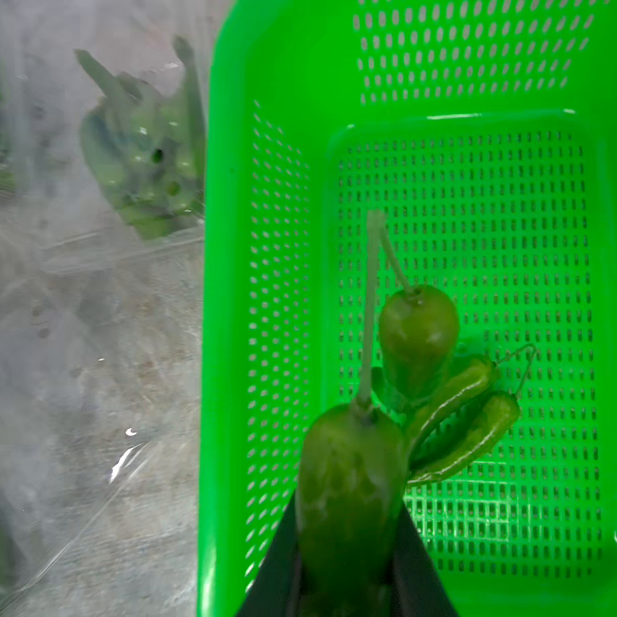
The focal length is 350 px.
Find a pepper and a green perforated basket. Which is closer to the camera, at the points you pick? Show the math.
Pepper: at (497, 416), depth ≈ 21.4 cm
Green perforated basket: at (608, 161), depth ≈ 23.5 cm
Compare the depths: 21.4 < 23.5
Closer: pepper
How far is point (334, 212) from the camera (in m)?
0.254
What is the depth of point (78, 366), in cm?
27.4
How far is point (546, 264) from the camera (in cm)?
23.8
